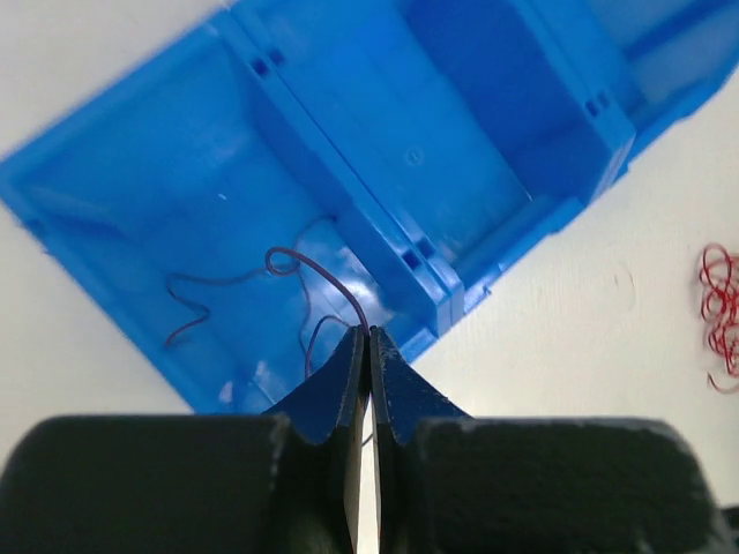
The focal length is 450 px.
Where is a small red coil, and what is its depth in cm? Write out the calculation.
Location: (719, 266)
Endpoints: (718, 245), (718, 354)
Apparent span = 354 - 245 = 109 px
Actual span ≈ 10.7 cm
Depth = focal length · actual span / apparent span = 450 · 10.7 / 109 = 44.2 cm
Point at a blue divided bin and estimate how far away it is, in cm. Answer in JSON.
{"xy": [411, 141], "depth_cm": 37.0}
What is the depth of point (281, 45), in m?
0.25
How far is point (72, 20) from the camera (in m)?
0.33
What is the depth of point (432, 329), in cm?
31.4
